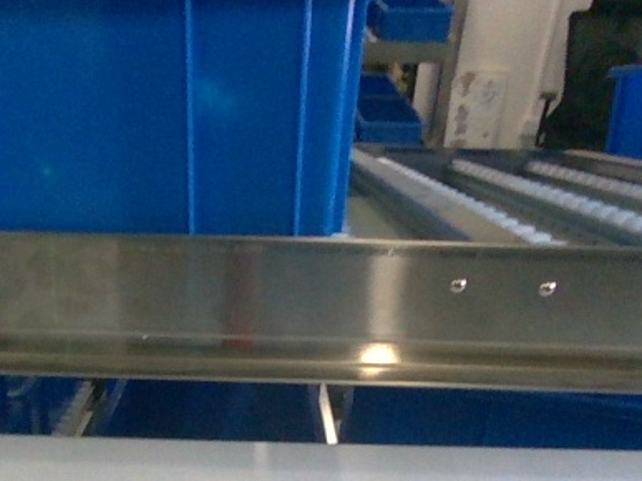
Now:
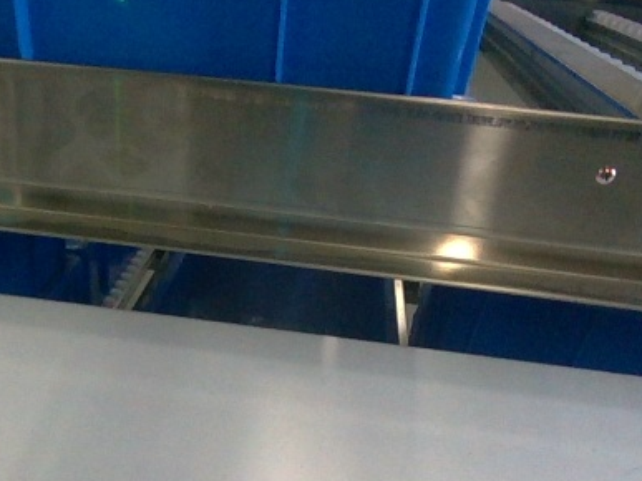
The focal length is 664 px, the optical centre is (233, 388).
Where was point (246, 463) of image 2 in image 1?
out of view
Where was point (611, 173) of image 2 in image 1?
[461, 283]
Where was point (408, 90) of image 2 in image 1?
[296, 232]
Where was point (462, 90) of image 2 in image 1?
[338, 229]
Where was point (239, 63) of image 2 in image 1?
[160, 222]
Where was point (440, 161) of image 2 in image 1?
[330, 285]
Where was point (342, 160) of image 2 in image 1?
[251, 290]
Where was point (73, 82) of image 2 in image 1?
[23, 245]
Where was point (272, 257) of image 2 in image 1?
[202, 375]
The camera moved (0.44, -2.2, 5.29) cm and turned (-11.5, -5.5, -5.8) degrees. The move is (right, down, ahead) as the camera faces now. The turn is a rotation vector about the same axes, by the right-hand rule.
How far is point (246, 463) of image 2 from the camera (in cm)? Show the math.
Same point in image 1: out of view, so can't triangulate
Depth by eye: about 39.5 cm
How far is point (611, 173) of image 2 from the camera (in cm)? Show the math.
Same point in image 1: (461, 283)
Lens distortion: small
Corrected for the turn = (461, 283) rotated by (11.5, 5.5, 5.8) degrees = (567, 163)
Shift in x = 567 - 611 = -44 px
Pixels from centre = 567 - 233 = 334 px
Depth = (focal length * move right - pixels from centre * move ahead) / shift = (664 * 0.44 - 334 * 5.29) / (-44) = (292.16 - 1766.86) / (-44) = -1474.7 / (-44) = 33.5 cm
